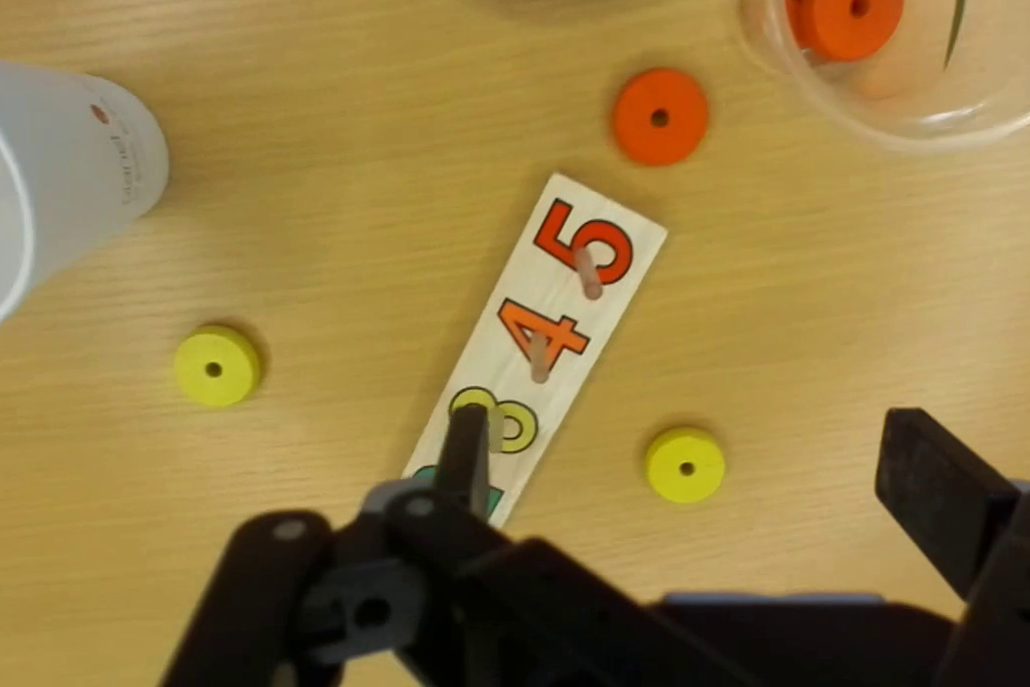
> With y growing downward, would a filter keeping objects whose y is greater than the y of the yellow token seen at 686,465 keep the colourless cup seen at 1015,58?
No
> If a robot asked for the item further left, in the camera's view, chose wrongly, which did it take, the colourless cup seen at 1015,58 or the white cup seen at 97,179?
The colourless cup
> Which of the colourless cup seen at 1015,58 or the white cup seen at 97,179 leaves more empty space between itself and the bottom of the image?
The colourless cup
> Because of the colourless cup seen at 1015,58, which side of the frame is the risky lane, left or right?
Right
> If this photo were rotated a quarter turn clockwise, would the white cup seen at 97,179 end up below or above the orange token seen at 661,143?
Above
